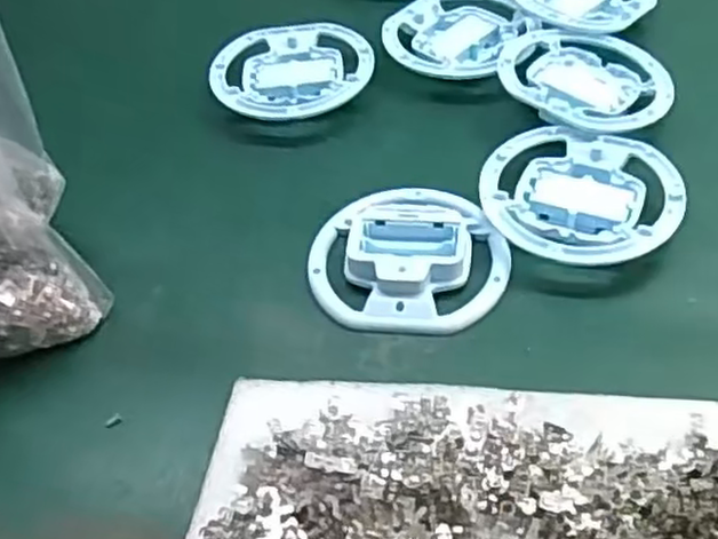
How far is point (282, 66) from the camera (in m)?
0.535
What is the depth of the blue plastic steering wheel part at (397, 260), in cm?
42.8
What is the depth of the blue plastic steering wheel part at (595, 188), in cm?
44.3
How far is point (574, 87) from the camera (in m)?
0.495
